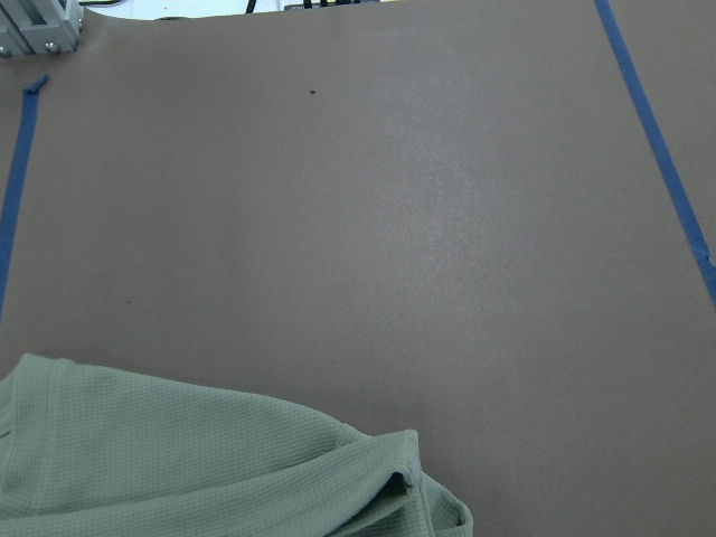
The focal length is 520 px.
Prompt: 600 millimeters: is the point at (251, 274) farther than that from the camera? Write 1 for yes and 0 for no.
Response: 0

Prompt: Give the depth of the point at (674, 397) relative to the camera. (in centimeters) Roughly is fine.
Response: 26 centimeters.

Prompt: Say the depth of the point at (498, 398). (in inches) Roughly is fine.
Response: 10 inches.

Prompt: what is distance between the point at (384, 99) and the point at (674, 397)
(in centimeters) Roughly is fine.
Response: 24 centimeters.

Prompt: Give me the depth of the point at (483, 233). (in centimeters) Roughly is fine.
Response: 30 centimeters.

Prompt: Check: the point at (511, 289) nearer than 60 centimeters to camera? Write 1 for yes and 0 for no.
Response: 1

